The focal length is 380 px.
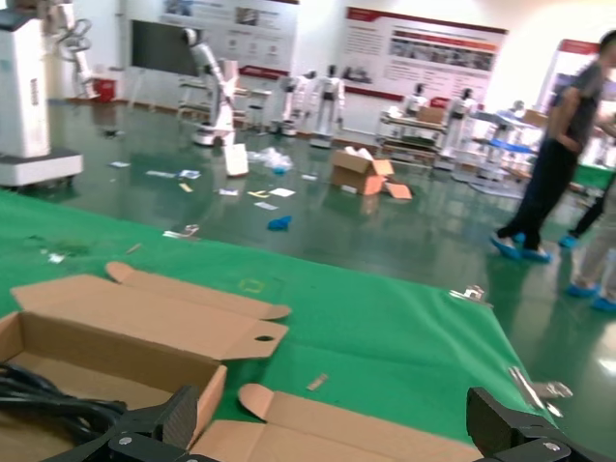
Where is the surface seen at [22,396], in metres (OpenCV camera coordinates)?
(-0.255, 0.148, 0.335)

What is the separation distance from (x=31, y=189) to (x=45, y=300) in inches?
113.29

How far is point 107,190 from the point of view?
3.119m

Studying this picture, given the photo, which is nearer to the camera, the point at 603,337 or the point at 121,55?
the point at 603,337

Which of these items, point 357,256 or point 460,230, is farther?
point 460,230

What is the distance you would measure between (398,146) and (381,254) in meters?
3.521

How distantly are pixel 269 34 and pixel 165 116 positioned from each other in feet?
7.780

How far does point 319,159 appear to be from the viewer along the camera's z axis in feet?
18.471

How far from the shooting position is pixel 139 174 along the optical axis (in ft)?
12.059

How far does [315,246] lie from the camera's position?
2811mm

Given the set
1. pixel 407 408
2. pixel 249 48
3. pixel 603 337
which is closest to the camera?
pixel 407 408

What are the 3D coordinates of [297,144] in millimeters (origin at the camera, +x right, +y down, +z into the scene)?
(-172, -1417, 6224)

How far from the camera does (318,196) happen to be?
13.189ft

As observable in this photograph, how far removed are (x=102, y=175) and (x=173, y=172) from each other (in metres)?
0.684

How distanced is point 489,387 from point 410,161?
6074mm

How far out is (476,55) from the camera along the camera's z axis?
547.7 cm

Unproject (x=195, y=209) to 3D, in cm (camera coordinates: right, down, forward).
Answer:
(-90.9, -17.7, 308.1)

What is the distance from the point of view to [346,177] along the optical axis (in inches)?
170.10

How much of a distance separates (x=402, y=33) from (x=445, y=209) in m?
2.967

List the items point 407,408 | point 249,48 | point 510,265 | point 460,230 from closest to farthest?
point 407,408
point 510,265
point 460,230
point 249,48

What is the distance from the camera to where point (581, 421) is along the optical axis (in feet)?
5.088

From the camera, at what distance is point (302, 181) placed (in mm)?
4499

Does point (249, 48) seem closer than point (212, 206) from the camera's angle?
No
